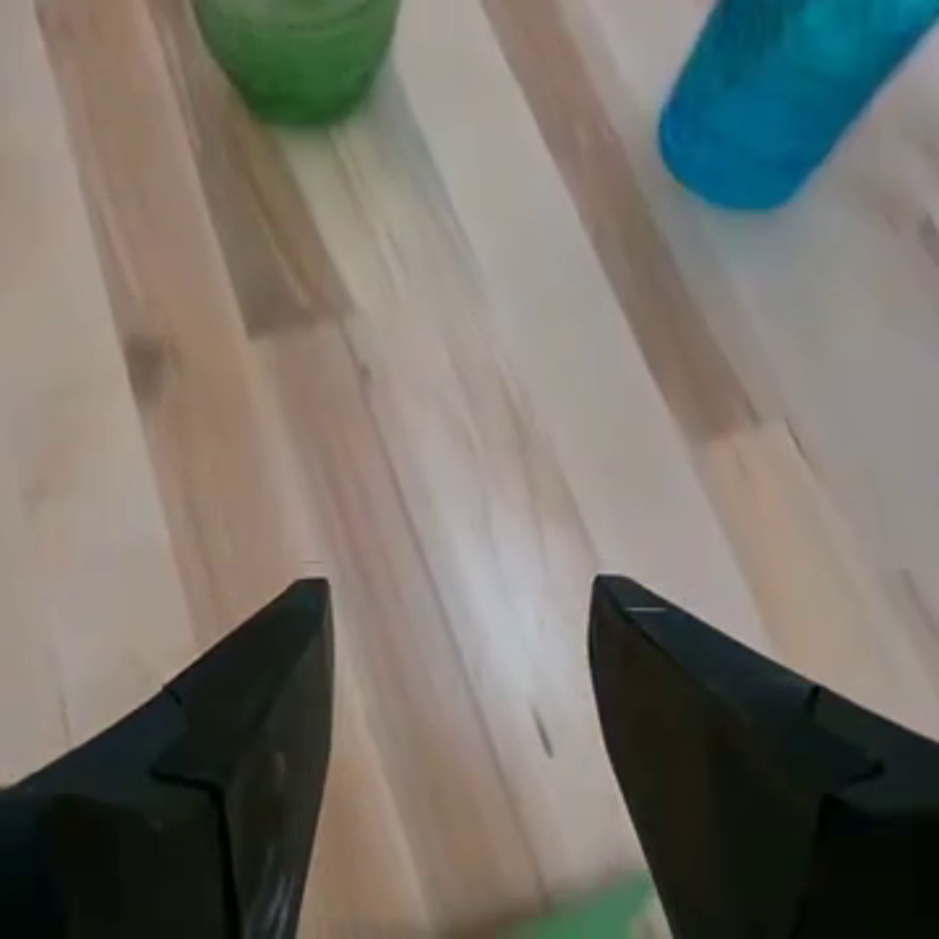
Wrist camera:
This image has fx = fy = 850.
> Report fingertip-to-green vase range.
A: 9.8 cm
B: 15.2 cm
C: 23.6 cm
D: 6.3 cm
C
